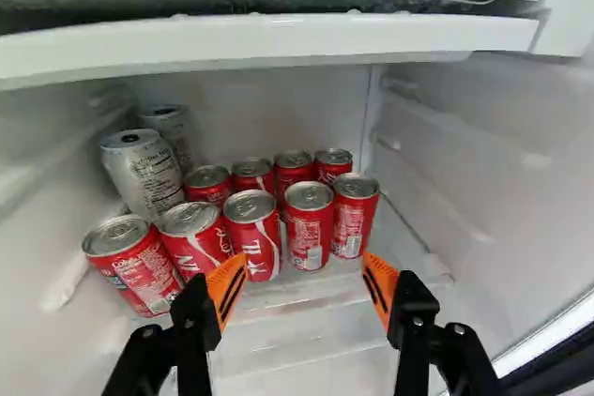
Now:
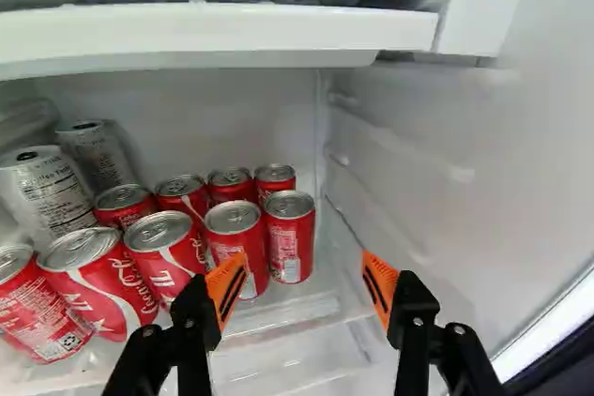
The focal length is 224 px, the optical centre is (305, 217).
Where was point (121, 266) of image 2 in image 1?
[221, 235]
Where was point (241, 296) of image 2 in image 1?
[308, 266]
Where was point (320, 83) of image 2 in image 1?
[375, 71]
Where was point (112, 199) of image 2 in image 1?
[197, 178]
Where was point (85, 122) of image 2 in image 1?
[163, 107]
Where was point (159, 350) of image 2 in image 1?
on the gripper
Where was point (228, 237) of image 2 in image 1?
[308, 213]
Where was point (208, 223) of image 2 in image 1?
[288, 201]
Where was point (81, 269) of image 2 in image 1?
[196, 235]
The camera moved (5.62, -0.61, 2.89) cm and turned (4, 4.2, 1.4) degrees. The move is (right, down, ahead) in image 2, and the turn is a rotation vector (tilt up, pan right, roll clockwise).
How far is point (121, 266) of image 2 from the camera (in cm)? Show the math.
Match in image 1: (221, 235)
Lens distortion: small
Without the rotation = (221, 235) rotated by (-4, -4.2, -1.4) degrees = (202, 254)
Parallax in x = 202 - 121 = 81 px
Pixels from centre = 202 - 305 = -103 px
Depth = (focal length * move right - pixels from centre * move ahead) / parallax = (224 * 5.62 - (-103) * 2.89) / 81 = (1258.88 - (-297.67)) / 81 = 1556.55 / 81 = 19.2 cm
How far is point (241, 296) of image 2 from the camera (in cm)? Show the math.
Match in image 1: (308, 266)
Lens distortion: small
Without the rotation = (308, 266) rotated by (-4, -4.2, -1.4) degrees = (293, 283)
Parallax in x = 293 - 241 = 52 px
Pixels from centre = 293 - 305 = -12 px
Depth = (focal length * move right - pixels from centre * move ahead) / parallax = (224 * 5.62 - (-12) * 2.89) / 52 = (1258.88 - (-34.68)) / 52 = 1293.56 / 52 = 24.9 cm
